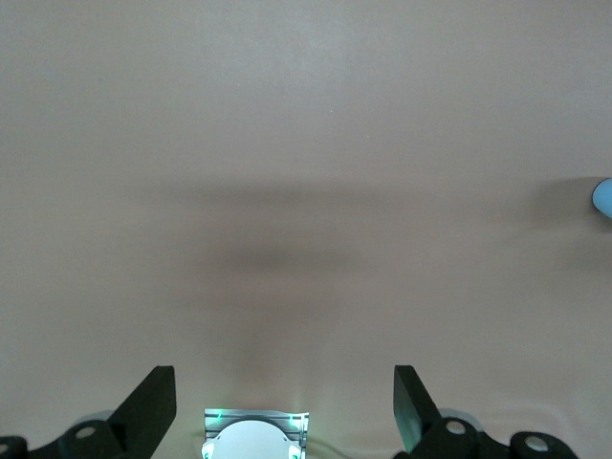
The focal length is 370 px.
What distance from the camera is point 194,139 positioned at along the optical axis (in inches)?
20.09

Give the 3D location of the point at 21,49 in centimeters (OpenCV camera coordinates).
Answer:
(-36.5, -23.4, 46.8)

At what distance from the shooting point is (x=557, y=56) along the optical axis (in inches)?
19.21

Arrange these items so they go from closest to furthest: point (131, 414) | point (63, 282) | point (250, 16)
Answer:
point (131, 414), point (250, 16), point (63, 282)

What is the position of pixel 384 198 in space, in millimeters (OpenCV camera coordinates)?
(111, -52, 544)

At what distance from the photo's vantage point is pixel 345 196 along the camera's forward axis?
542 mm

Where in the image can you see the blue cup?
(604, 199)

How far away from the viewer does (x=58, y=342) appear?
59.9 cm

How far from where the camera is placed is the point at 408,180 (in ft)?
1.759

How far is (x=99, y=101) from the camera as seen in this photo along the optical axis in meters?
0.491

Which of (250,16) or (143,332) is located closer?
(250,16)

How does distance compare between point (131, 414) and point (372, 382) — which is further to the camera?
point (372, 382)

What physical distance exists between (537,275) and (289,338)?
1.360ft

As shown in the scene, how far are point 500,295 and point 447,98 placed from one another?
1.067ft

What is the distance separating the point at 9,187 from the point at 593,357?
0.964 metres

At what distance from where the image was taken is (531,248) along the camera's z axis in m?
0.574

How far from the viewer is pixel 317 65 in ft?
1.589

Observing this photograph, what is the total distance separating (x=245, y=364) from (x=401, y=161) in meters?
0.414
